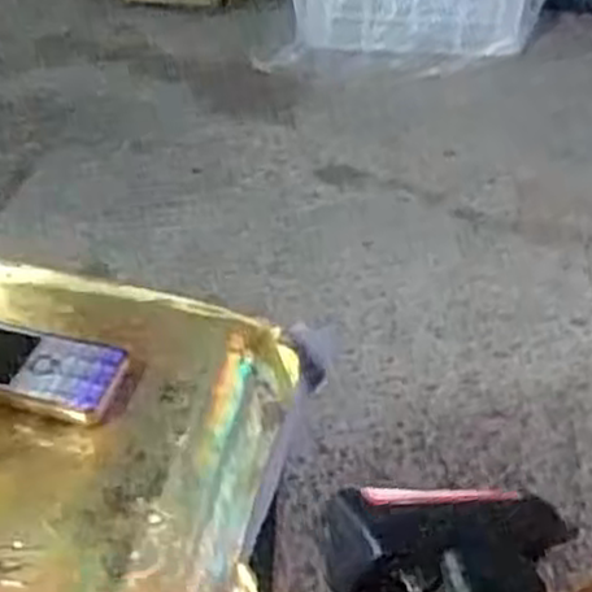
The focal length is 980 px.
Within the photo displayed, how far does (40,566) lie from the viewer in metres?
0.467

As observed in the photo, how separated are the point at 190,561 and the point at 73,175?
1.408 m

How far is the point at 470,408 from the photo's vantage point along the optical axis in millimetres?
1379

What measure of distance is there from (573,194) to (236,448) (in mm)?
1503

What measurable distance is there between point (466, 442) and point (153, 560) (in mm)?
925

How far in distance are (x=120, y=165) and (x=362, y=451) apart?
2.689 feet

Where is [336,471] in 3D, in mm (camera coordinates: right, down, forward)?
(55, 238, 1308)

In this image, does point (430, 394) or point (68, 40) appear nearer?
point (430, 394)

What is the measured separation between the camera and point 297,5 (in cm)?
232.1

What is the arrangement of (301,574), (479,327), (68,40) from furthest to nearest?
1. (68,40)
2. (479,327)
3. (301,574)

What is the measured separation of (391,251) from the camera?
5.435 feet

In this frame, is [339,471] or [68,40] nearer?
[339,471]

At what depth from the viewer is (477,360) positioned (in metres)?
1.464

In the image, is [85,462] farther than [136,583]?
Yes

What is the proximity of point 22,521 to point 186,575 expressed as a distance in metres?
0.088

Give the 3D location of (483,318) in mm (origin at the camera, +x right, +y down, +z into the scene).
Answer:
(293, 36, 1539)

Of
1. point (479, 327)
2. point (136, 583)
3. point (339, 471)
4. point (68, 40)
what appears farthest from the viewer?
point (68, 40)

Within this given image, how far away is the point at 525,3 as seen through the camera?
236.0cm

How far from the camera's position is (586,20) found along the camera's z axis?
244.1cm

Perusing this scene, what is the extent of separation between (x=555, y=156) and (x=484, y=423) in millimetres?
867

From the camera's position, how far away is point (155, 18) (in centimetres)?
236.5

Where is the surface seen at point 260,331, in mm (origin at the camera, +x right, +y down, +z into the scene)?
(-23, 23, 630)

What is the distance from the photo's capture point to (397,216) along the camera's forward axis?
1.776m
